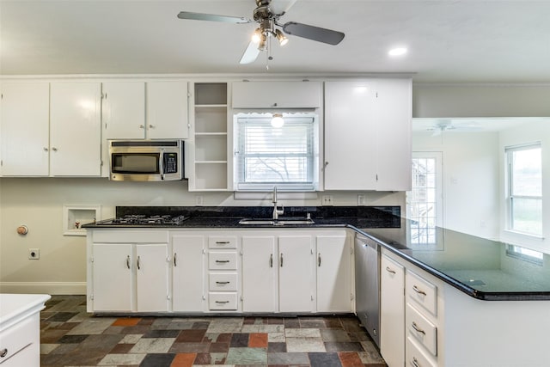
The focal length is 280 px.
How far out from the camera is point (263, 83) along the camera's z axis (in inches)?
117

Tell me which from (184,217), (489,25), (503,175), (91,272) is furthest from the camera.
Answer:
(503,175)

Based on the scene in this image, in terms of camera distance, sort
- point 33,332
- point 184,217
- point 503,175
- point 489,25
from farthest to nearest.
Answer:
point 503,175 > point 184,217 > point 489,25 > point 33,332

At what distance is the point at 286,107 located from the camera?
9.82 ft

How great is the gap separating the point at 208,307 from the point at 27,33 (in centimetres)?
275

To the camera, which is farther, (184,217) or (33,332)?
(184,217)

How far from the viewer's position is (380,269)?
205cm

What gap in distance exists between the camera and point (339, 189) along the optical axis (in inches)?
119

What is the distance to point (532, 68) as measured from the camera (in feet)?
9.29

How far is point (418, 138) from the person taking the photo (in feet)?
17.9

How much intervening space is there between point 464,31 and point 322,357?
2724mm

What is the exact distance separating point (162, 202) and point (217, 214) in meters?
0.68

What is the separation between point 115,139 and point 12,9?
130cm

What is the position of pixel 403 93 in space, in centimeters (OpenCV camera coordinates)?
(140, -98, 301)

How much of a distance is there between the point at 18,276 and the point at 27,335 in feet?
9.98

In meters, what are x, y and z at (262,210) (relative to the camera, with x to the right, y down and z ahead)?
(-0.15, 0.31, 3.26)

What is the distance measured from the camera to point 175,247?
267cm

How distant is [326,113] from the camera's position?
3.01 meters

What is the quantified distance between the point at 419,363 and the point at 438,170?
16.0ft

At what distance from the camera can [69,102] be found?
300 cm

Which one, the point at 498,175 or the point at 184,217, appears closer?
the point at 184,217

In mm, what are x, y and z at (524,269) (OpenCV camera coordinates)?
(1219, 420, 1348)

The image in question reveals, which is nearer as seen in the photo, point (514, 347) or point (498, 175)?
point (514, 347)
